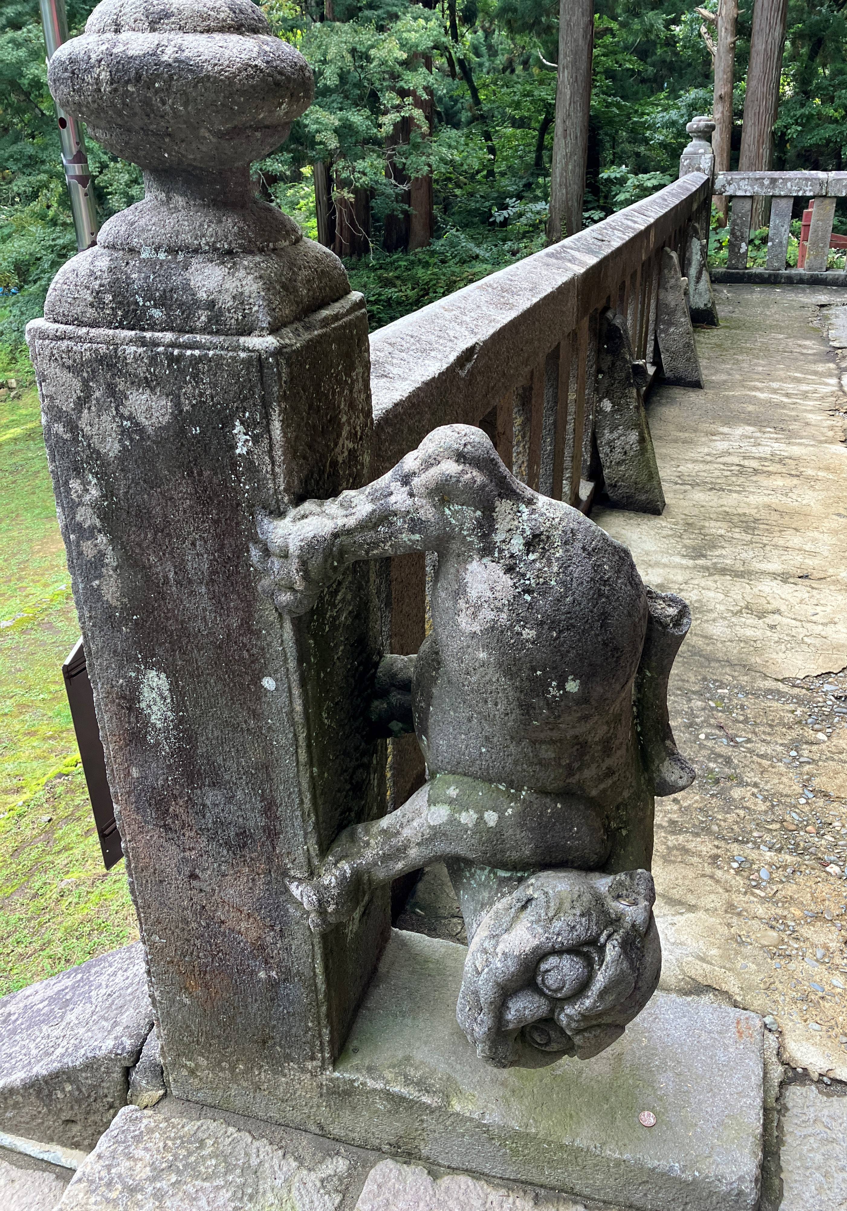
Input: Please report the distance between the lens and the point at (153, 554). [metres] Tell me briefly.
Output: About 2.52 m from the camera.
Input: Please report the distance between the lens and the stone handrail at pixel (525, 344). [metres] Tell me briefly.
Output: About 3.69 m from the camera.
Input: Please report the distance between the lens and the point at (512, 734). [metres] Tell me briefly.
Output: About 2.50 m from the camera.
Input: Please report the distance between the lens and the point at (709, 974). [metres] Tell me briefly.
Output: About 3.17 m from the camera.
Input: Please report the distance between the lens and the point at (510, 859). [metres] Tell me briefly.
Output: About 2.57 m from the camera.
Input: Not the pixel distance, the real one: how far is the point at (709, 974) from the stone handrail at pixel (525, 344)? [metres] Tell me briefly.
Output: About 1.65 m, straight-line.
